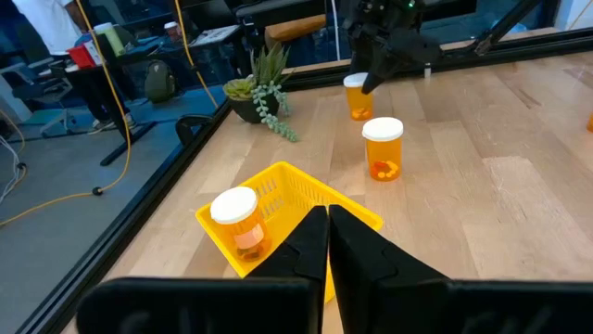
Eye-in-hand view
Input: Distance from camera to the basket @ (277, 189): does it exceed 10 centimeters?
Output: yes
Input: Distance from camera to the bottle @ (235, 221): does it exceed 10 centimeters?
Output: yes
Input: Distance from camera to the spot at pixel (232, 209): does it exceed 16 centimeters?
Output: yes
